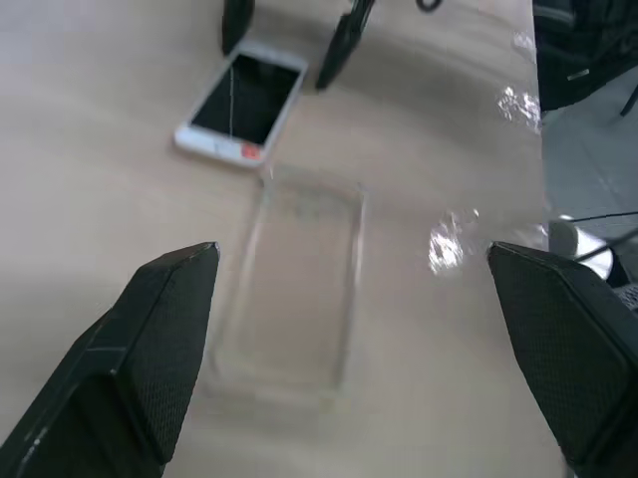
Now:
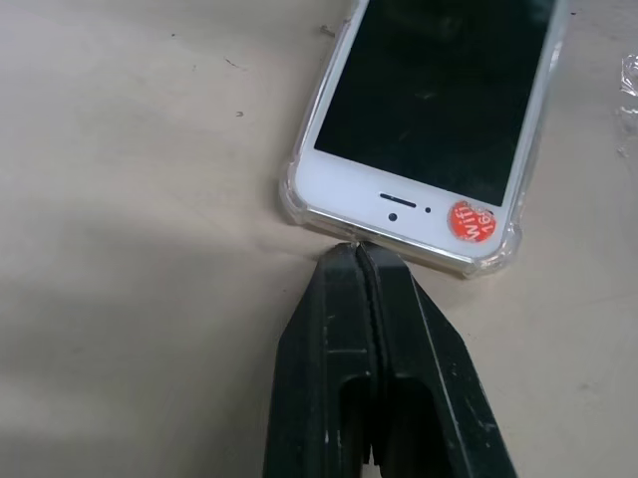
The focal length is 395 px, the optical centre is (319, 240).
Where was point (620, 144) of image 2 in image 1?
[423, 269]
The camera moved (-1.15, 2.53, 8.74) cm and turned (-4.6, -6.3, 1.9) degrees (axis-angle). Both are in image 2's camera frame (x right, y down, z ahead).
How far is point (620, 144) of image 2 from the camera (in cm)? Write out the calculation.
Same point in image 1: (423, 269)
Lens distortion: small
With the camera's turn undone = (423, 269) rotated by (4.6, 6.3, -1.9) degrees = (471, 233)
Disparity in x = 471 − 620 = -149 px
Pixels from centre = 471 − 319 = 152 px
Depth = (focal length × move right − pixels from centre × move ahead) / disparity = (395 × (-1.15) − 152 × 8.74) / (-149) = (-454.25 − 1328.48) / (-149) = -1782.73 / (-149) = 12.0 cm
